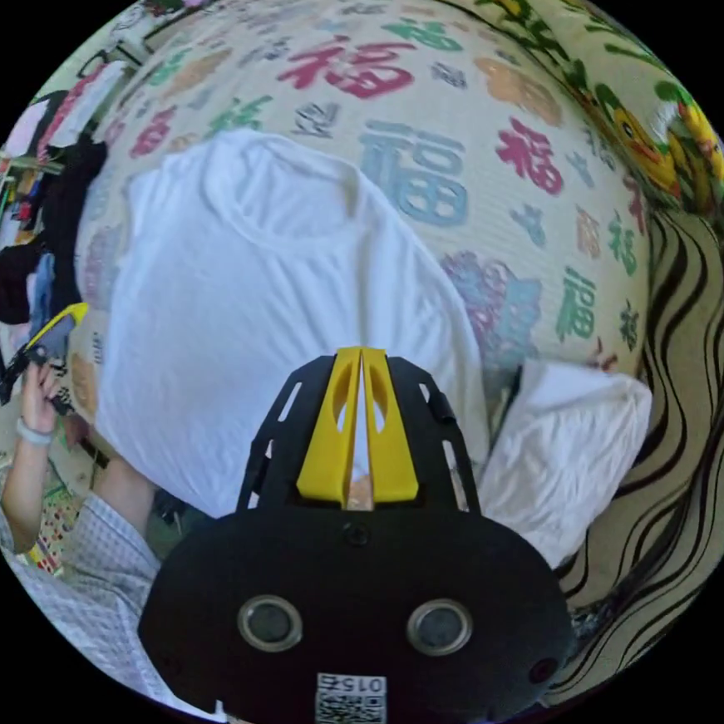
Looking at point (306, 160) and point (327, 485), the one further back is point (306, 160).
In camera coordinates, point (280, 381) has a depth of 253 millimetres.
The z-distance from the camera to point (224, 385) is 255 millimetres.
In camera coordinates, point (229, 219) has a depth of 217 millimetres.
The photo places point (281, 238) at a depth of 222 millimetres.
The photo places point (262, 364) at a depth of 250 millimetres.
